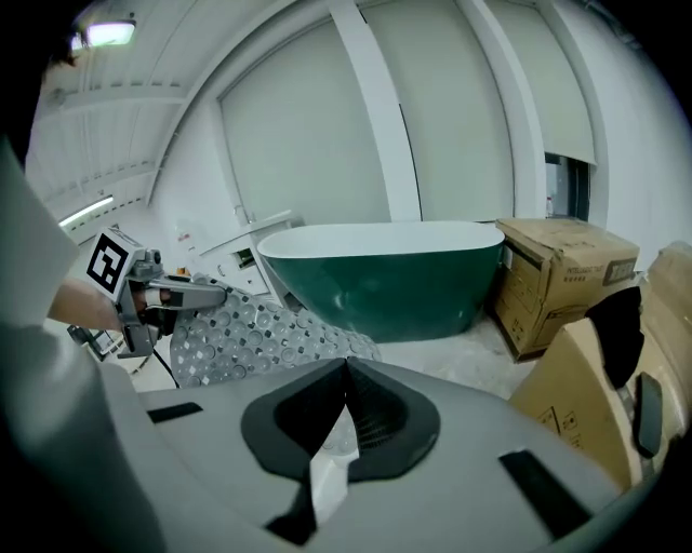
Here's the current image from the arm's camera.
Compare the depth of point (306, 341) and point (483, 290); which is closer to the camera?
point (306, 341)

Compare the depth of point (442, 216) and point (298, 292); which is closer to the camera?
point (298, 292)

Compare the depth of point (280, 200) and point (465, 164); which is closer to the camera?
point (465, 164)

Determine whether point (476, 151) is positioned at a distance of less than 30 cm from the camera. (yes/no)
no

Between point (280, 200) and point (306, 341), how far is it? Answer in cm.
approximately 152.7 cm

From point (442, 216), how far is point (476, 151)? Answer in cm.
approximately 47.2 cm

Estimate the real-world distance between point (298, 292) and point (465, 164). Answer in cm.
approximately 121.1 cm

